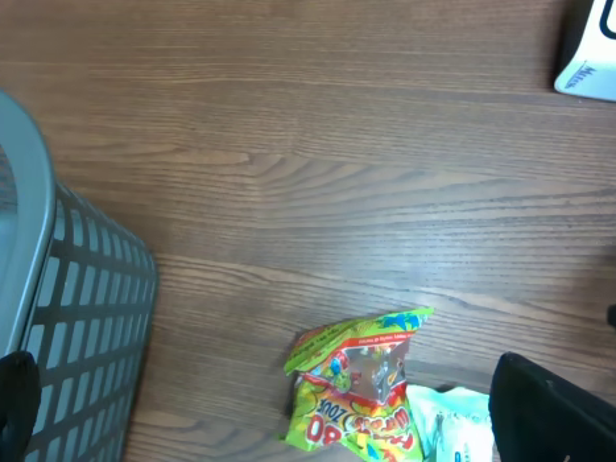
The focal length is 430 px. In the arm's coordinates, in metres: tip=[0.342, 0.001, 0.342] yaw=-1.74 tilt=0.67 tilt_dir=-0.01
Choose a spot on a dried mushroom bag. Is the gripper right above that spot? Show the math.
Dried mushroom bag: pixel (346, 358)
Where the gripper would land: (299, 329)
Offset right in the picture: about 0.043 m
Offset up in the picture: about -0.023 m
Picture right, in the arm's axes = (cos(yaw), sin(yaw)) = (cos(-1.74), sin(-1.74)) = (-0.168, -0.986)
Picture up, in the arm's axes = (-sin(yaw), cos(yaw)) = (0.986, -0.168)
Move = offset right * picture right + offset up * picture up = 0.043 * (-0.168, -0.986) + (-0.023) * (0.986, -0.168) = (-0.030, -0.039) m
Goal = tip + move = (0.342, 0.001) + (-0.030, -0.039) = (0.312, -0.038) m
Length of the move = sqrt((-0.030)^2 + (-0.039)^2) = 0.049 m
Lined up (within 0.02 m)? 0.049 >= 0.02, so no
